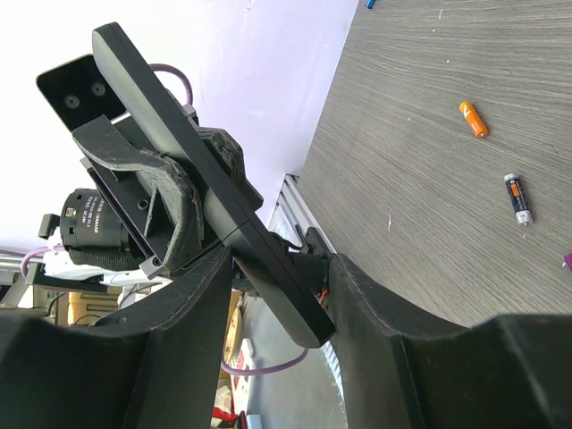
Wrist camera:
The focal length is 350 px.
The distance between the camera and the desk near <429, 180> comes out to 371 millimetres.
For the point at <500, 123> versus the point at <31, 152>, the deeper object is the point at <31, 152>.
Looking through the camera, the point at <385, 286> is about 411 millimetres away.
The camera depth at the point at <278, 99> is 689 millimetres.
